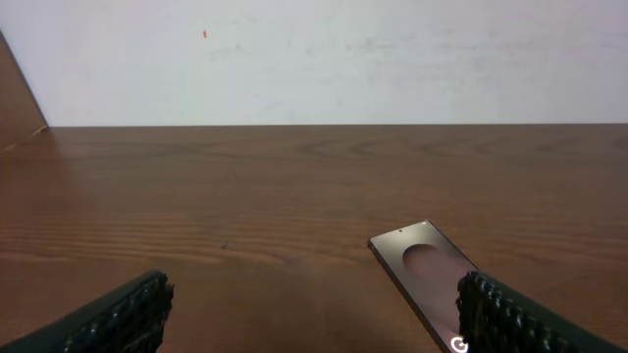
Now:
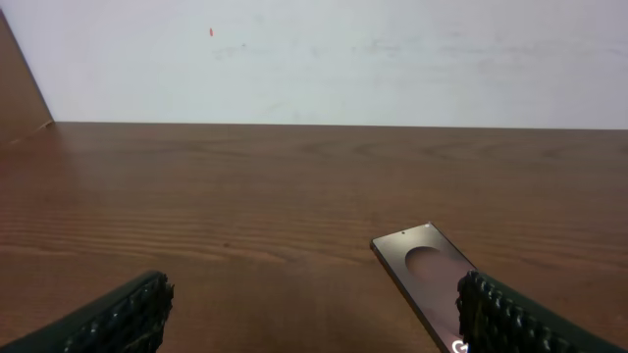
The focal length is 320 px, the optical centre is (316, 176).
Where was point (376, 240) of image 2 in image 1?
[373, 239]
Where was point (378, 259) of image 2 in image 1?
[375, 257]
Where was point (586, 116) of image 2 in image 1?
[581, 110]
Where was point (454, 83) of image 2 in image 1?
[449, 81]
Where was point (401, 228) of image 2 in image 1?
[398, 227]
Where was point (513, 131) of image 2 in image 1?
[509, 127]
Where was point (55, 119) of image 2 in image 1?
[50, 124]
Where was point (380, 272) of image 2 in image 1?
[378, 270]
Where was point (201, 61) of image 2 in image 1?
[196, 63]
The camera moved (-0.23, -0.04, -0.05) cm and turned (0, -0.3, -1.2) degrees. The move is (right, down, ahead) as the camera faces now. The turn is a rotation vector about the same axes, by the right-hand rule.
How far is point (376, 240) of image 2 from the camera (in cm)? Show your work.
In image 1: (373, 239)
Lens distortion: small
With the camera's turn undone = (373, 239) rotated by (0, 0.3, 1.2) degrees = (373, 240)
Disparity in x = 373 - 376 = -3 px, too small to triangulate
Estimated depth: about 33.5 cm
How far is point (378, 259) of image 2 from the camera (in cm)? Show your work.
In image 1: (375, 257)
Lens distortion: small
With the camera's turn undone = (375, 257) rotated by (0, 0.3, 1.2) degrees = (375, 258)
Disparity in x = 375 - 378 = -3 px, too small to triangulate
Estimated depth: about 32.3 cm
